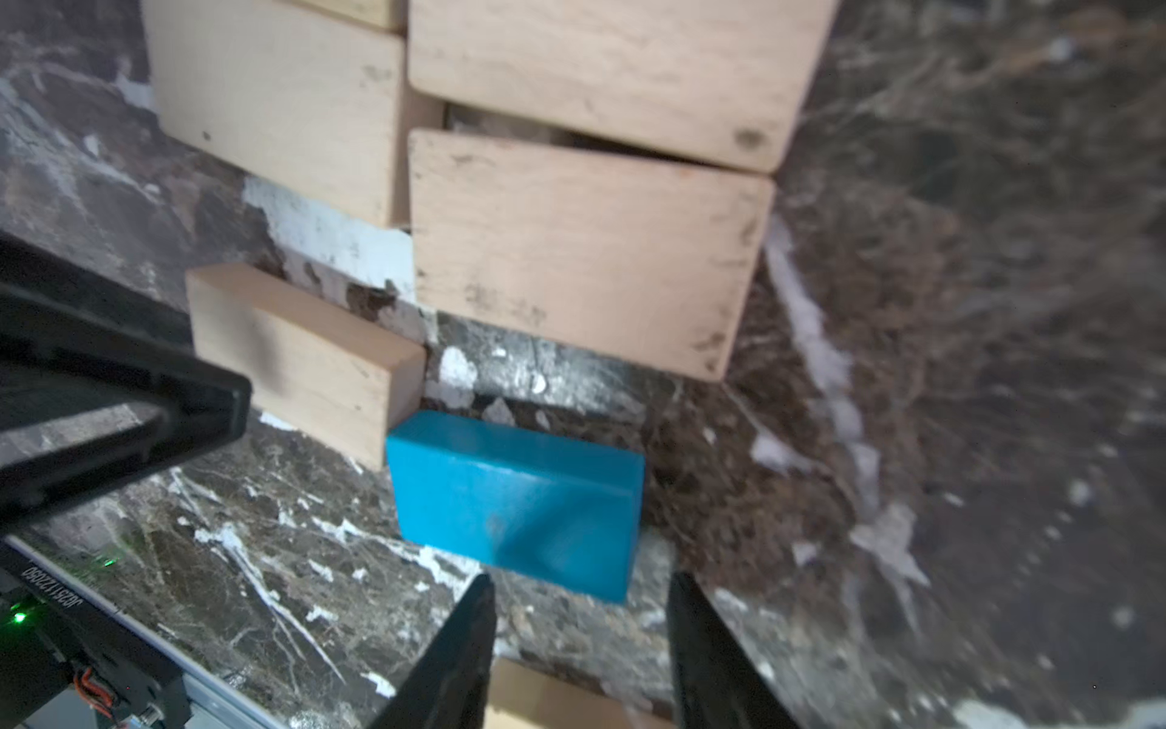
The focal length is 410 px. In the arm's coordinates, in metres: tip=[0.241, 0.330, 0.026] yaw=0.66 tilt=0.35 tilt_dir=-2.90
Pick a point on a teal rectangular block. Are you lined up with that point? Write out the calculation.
Teal rectangular block: at (514, 505)
Where the gripper would land: (581, 599)
Offset right in the picture ≈ -0.015 m
Offset up in the picture ≈ 0.022 m
Picture right, in the arm's axes = (cos(yaw), sin(yaw)) = (cos(0.66), sin(0.66)) = (0.790, 0.613)
Picture up, in the arm's axes = (-sin(yaw), cos(yaw)) = (-0.613, 0.790)
Move = offset right * picture right + offset up * picture up = -0.015 * (0.790, 0.613) + 0.022 * (-0.613, 0.790) = (-0.025, 0.008) m
New position = tip + move = (0.241, 0.330) + (-0.025, 0.008) = (0.216, 0.338) m
Length of the move = sqrt((-0.025)^2 + 0.008^2) = 0.026 m
Lined up (within 0.02 m)? 0.026 >= 0.02, so no
